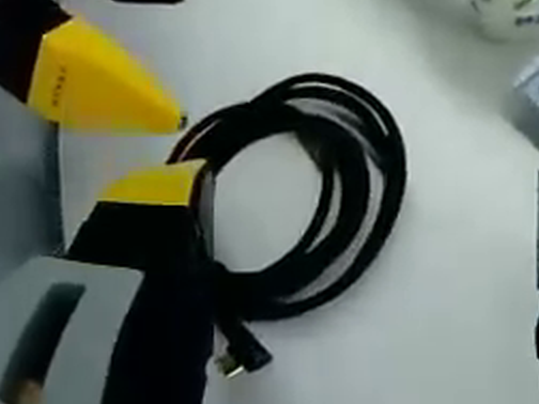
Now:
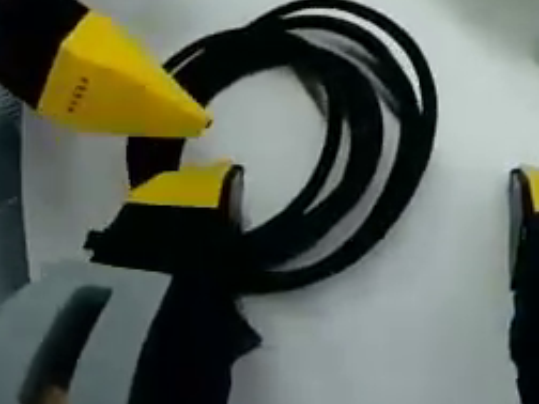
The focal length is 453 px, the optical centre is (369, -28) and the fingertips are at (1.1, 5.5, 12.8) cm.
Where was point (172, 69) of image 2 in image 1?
[194, 133]
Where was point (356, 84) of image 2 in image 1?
[346, 145]
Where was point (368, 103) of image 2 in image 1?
[357, 160]
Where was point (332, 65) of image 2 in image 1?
[327, 129]
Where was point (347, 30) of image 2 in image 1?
[340, 100]
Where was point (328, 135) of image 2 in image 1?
[323, 188]
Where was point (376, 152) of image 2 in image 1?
[364, 200]
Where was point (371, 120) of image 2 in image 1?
[359, 174]
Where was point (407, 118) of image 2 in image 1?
[390, 171]
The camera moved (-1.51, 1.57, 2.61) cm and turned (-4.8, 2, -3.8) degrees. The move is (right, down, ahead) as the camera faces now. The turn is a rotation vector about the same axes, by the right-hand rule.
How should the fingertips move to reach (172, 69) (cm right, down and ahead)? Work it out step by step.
Same point in image 1: (194, 133)
Lens distortion: too large to triangulate
Depth by eye ~ 16.3 cm
Right of the camera ~ -7.8 cm
Down from the camera ~ 3.8 cm
Offset = (right, down, depth) - fingertips = (-7.8, 3.8, 16.3) - (1.1, 5.5, 12.8) = (-8.9, -1.7, 3.5) cm
If I closed now, would that point be between the fingertips? no
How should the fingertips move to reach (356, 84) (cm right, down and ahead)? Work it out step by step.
Same point in image 1: (346, 145)
Lens distortion: small
Without the rotation = (346, 145) rotated by (4.8, -2, 3.8) degrees = (321, 101)
Parallax in x = 321 - 356 = -35 px
Pixels from centre = 321 - 369 = -48 px
Depth = (focal length * move right - pixels from centre * move ahead) / parallax = (453 * (-1.51) - (-48) * 2.61) / (-35) = (-684.03 - (-125.28)) / (-35) = -558.75 / (-35) = 16.0 cm
Right of the camera = (x - centre x) * depth / focal length = (356 - 369) * 16.0 / 453 = -0.5 cm
Down from the camera = (y - centre y) * depth / focal length = (84 - (-28)) * 16.0 / 453 = 4.0 cm
Offset = (right, down, depth) - fingertips = (-0.5, 4.0, 16.0) - (1.1, 5.5, 12.8) = (-1.6, -1.5, 3.2) cm
If I closed now, would that point be between the fingertips? no
